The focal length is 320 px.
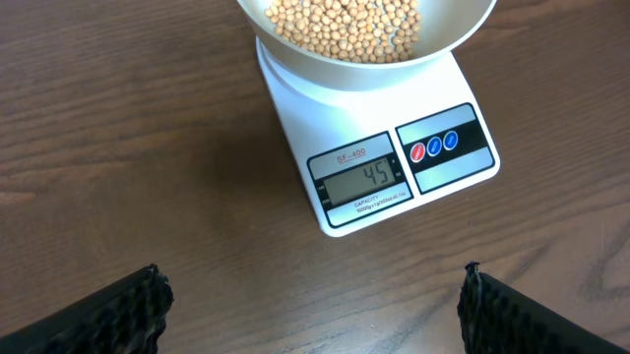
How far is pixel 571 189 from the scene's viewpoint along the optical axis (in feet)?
0.865

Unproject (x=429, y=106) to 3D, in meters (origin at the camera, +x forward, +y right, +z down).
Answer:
(0.251, 0.088, -0.056)

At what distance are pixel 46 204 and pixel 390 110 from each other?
0.272 m

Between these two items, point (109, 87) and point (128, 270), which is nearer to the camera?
point (128, 270)

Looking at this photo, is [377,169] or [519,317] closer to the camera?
[519,317]

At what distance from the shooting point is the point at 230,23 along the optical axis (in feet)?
0.934

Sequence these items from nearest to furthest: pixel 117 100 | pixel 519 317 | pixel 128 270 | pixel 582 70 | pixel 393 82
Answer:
pixel 519 317
pixel 393 82
pixel 128 270
pixel 117 100
pixel 582 70

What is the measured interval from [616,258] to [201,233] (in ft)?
1.074

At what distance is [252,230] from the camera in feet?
0.799

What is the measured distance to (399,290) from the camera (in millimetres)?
239

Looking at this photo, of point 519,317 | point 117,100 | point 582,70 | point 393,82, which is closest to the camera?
point 519,317

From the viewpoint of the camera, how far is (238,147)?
25.8cm

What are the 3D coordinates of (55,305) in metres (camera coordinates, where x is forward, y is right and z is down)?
(0.225, -0.186, 0.091)

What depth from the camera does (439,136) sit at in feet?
0.815

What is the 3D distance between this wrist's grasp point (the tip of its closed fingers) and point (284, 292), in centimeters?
15.0

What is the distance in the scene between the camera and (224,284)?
0.234m

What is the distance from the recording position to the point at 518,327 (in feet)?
0.243

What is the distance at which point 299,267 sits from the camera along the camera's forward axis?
23.9cm

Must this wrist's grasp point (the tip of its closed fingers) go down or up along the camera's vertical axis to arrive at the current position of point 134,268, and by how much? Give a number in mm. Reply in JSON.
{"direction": "down", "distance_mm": 34}

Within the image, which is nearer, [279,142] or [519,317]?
[519,317]

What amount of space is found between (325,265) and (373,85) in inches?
5.28

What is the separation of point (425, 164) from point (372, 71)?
104mm

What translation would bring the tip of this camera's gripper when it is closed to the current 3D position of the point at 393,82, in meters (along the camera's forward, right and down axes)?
(0.102, 0.048, -0.093)

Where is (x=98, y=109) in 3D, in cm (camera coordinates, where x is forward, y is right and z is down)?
(26.0, -18.0, -5.6)

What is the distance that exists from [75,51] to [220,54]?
12.3 cm

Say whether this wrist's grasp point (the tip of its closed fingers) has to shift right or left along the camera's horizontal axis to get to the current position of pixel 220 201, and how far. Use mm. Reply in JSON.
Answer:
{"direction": "left", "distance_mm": 74}
